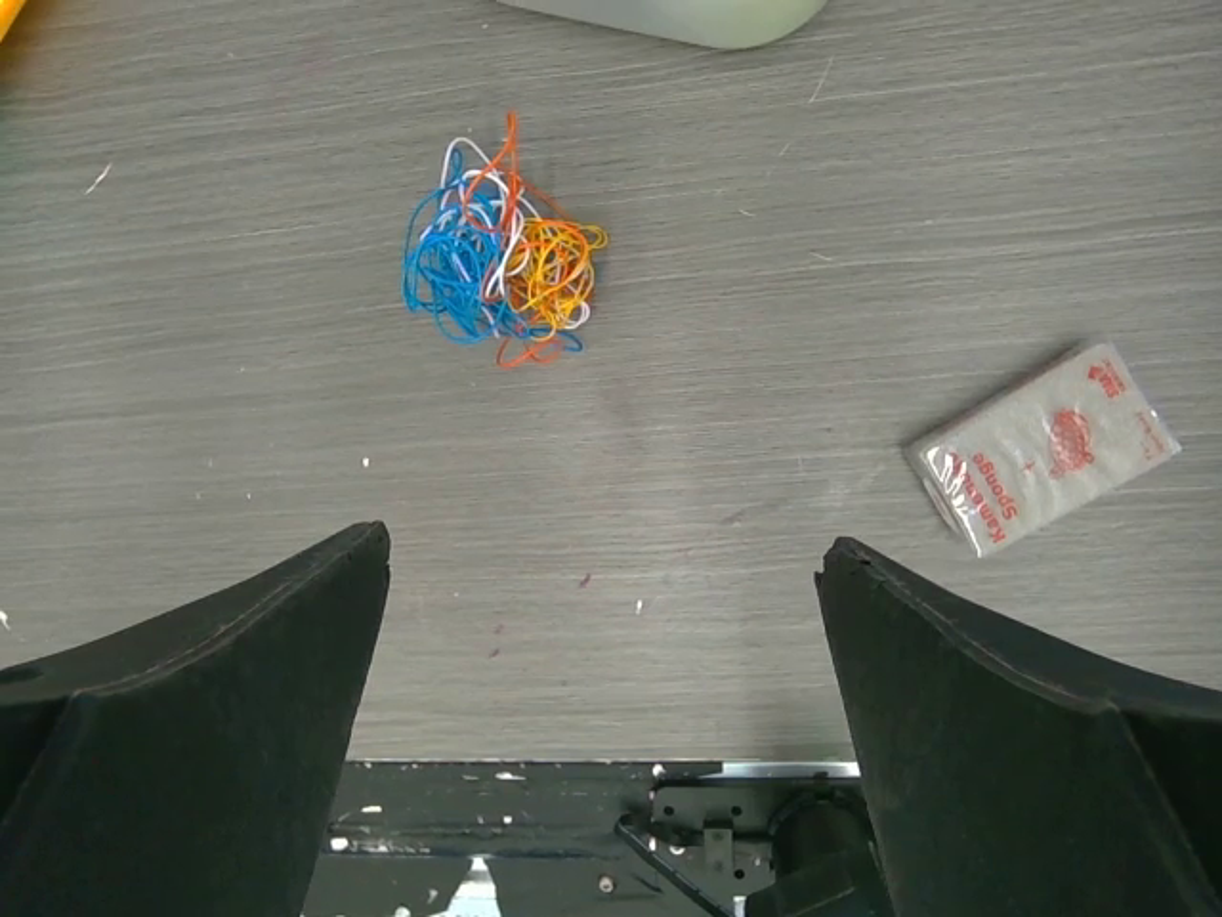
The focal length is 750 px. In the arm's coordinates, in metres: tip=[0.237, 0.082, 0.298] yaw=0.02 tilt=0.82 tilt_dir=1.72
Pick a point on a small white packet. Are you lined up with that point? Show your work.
Small white packet: at (1047, 442)
Going straight down, the gripper lands at: (677, 457)
Error right in the image ≈ 0.192 m
Error up in the image ≈ 0.013 m
Image right, in the arm's axes = (cos(yaw), sin(yaw)) = (cos(0.02), sin(0.02)) = (1.000, 0.020)
Image up, in the arm's axes = (-sin(yaw), cos(yaw)) = (-0.020, 1.000)
Move = error right × image right + error up × image up = 0.192 × (1.000, 0.020) + 0.013 × (-0.020, 1.000) = (0.192, 0.017) m
Goal = tip + move = (0.237, 0.082) + (0.192, 0.017) = (0.429, 0.099) m
Length of the move = √(0.192² + 0.017²) = 0.193 m
Lined up (within 0.02 m)? 0.193 ≥ 0.02, so no
